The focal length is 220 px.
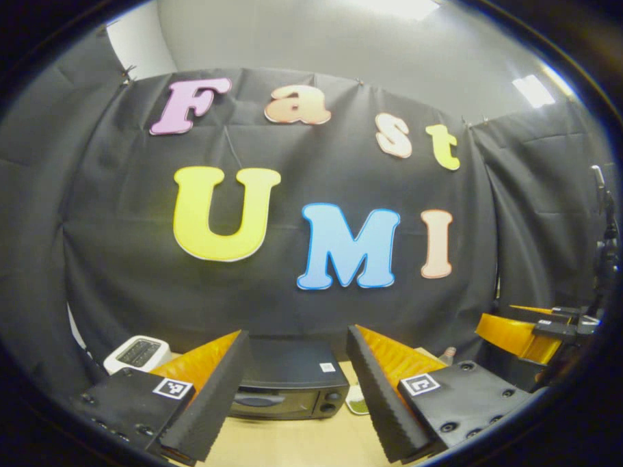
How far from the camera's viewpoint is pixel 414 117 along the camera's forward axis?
0.853 m

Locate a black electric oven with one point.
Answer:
(289,387)

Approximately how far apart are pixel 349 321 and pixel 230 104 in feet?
3.502

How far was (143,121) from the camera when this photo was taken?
0.587 m

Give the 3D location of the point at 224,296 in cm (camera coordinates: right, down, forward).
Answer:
(-28.6, 23.9, 65.8)

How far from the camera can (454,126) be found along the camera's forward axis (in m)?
0.907

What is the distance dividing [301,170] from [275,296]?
498 mm

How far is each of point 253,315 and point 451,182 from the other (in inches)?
42.70

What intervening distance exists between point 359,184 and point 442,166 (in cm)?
49.0

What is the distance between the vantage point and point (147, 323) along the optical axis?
1.978 ft

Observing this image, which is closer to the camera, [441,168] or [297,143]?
[297,143]

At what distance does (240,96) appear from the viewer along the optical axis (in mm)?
695

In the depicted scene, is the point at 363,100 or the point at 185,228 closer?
the point at 185,228

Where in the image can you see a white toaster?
(137, 353)

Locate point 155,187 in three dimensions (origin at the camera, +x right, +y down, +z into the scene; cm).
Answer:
(-53.9, -18.8, 60.6)

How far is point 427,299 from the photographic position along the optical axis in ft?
2.692

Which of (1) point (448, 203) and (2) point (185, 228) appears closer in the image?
(2) point (185, 228)

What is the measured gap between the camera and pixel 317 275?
0.726 meters

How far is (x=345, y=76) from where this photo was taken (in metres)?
0.800
